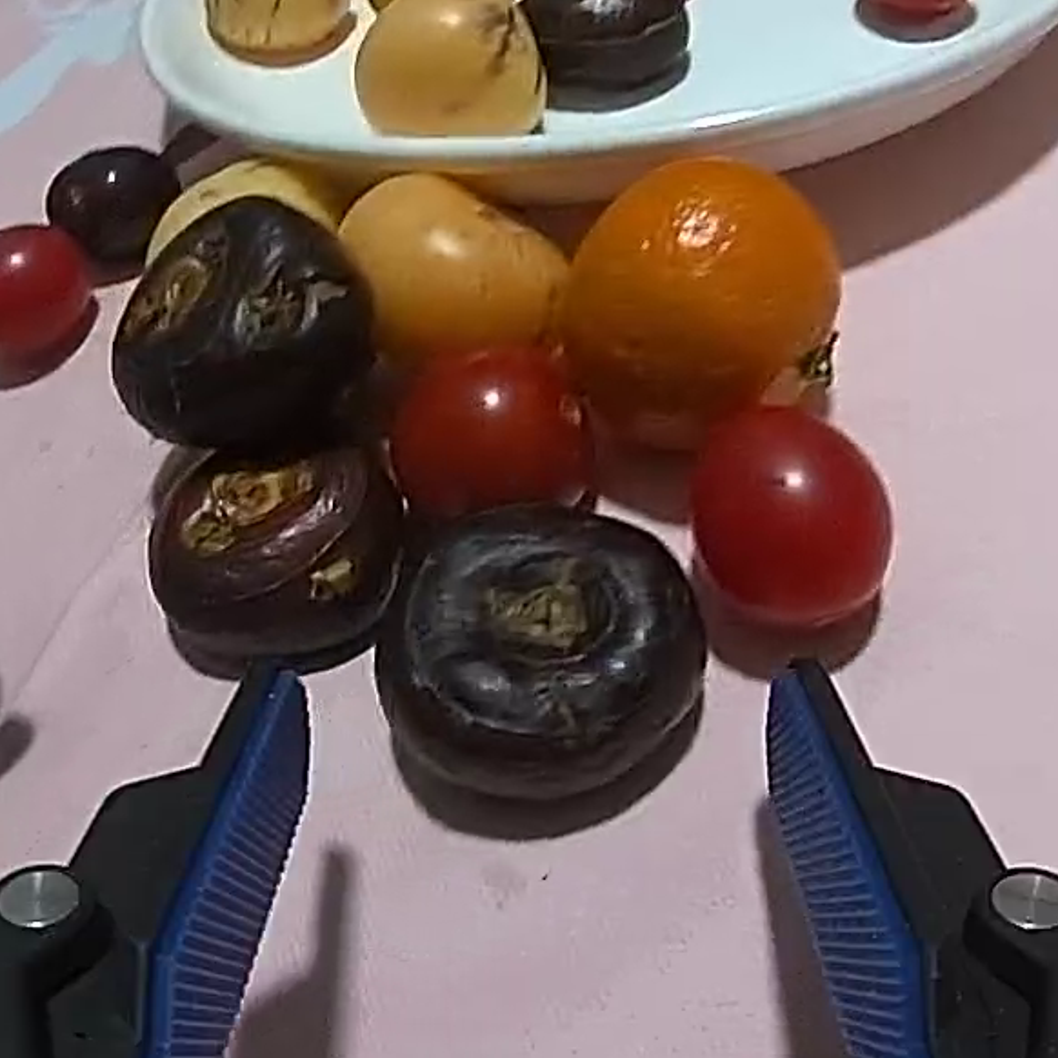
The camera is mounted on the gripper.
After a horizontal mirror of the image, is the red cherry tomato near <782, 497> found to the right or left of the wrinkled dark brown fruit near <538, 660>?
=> Left.
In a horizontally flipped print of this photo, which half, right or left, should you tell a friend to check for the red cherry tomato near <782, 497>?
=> Left.
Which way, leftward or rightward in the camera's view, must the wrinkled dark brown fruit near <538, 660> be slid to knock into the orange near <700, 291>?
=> Rightward.
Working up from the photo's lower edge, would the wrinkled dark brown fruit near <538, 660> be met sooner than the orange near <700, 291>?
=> Yes.
